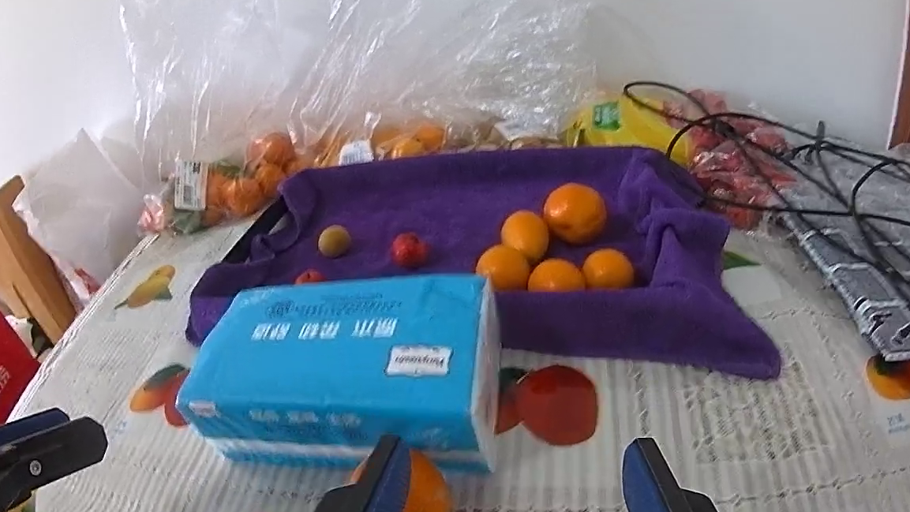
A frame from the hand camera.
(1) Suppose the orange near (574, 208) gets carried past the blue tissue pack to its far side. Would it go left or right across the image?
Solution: left
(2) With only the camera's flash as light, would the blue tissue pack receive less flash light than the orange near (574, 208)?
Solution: no
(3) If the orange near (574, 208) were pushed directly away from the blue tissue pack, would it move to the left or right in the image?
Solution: right
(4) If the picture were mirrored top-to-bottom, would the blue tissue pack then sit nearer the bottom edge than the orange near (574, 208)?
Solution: no
